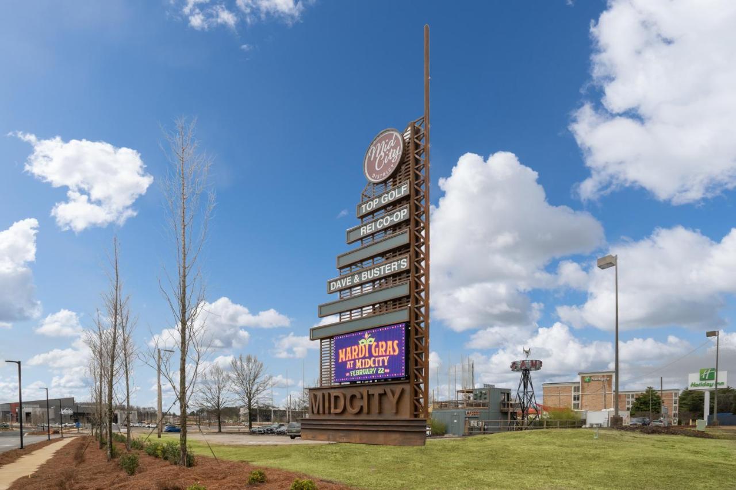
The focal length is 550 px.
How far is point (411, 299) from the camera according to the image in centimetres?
2542

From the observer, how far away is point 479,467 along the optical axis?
939 inches

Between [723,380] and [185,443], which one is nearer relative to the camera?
[185,443]

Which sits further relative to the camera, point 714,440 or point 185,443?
point 714,440

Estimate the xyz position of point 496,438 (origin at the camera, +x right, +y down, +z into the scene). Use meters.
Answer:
(8.25, 12.44, 35.53)

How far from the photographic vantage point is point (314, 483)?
16516 millimetres

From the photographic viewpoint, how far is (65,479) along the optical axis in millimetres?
24234

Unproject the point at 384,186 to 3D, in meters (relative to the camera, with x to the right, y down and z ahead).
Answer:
(0.94, -3.22, 30.72)

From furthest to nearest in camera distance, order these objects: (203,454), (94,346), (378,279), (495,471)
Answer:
(94,346) → (203,454) → (378,279) → (495,471)

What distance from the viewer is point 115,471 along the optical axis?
26.8m

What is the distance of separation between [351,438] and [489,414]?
36141mm

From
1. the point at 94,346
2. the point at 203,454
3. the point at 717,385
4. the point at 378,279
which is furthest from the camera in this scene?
the point at 717,385

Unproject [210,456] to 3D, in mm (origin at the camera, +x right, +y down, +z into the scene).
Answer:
(-8603, 11607, 30266)

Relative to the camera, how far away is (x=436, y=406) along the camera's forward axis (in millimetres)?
75250

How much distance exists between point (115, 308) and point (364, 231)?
16.8 meters

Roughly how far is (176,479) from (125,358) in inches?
747

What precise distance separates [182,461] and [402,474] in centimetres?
891

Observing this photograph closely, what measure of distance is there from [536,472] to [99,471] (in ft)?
68.1

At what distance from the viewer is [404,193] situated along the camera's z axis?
27.7 m

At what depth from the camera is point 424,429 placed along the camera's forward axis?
24469 mm

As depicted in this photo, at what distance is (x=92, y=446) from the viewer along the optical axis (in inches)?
1939

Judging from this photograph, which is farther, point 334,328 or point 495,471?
point 334,328

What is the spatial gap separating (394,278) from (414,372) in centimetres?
492
